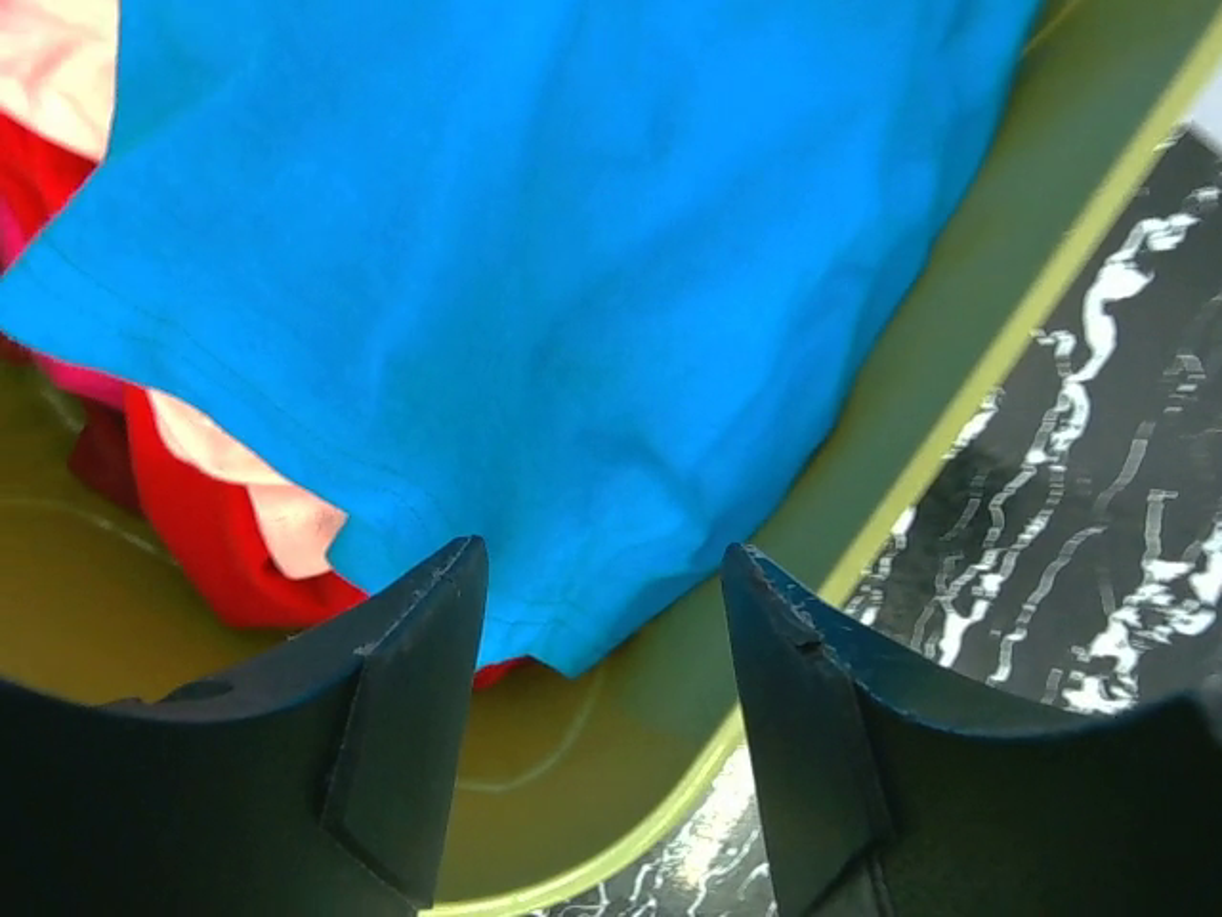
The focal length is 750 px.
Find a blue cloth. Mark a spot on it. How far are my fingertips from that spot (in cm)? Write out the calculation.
Where the fingertips would meet: at (604, 562), depth ≈ 14.9 cm
Blue cloth: at (541, 276), depth ≈ 18.0 cm
Ahead = object depth − fingertip depth = 18.0 − 14.9 = 3.1 cm
Right of the fingertips ≈ -1.6 cm
Down from the fingertips ≈ -6.5 cm
Straight-line distance = √(ahead² + right² + down²) = √(3.1² + (-1.6)² + (-6.5)²) = 7.4 cm
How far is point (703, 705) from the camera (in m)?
0.198
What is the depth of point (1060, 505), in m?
0.390
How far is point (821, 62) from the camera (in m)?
0.206
